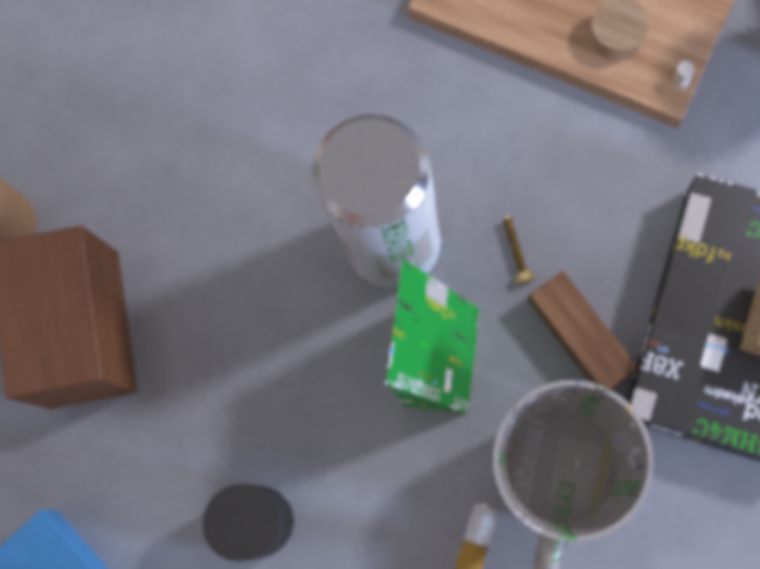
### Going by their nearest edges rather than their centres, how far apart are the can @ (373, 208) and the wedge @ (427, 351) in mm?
10

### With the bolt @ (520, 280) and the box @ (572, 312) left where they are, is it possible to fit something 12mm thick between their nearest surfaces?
no

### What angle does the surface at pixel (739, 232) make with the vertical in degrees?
90

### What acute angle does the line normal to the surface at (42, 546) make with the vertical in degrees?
0

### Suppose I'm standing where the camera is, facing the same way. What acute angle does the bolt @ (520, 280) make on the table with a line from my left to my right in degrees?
75

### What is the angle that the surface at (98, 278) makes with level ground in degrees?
89

